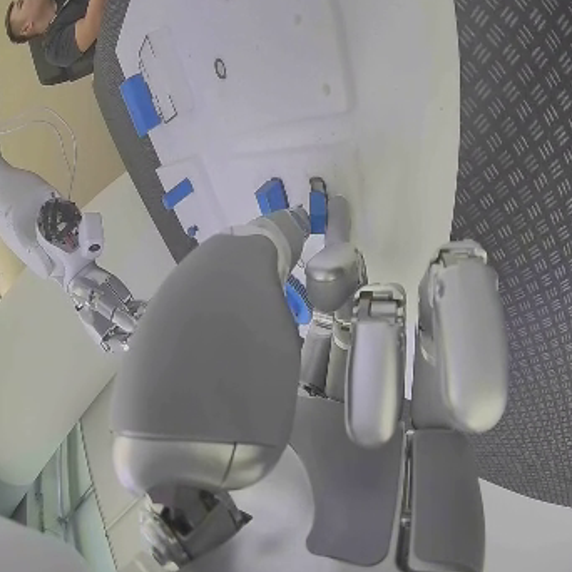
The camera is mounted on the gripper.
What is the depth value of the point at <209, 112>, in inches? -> 6.3 inches.
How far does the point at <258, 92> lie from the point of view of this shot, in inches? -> 4.7 inches.
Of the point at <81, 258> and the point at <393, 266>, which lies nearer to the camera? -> The point at <393, 266>.
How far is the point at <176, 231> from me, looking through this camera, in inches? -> 16.5 inches.
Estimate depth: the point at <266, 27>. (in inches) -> 3.5 inches.
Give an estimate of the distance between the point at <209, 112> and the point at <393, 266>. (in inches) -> 6.7 inches.
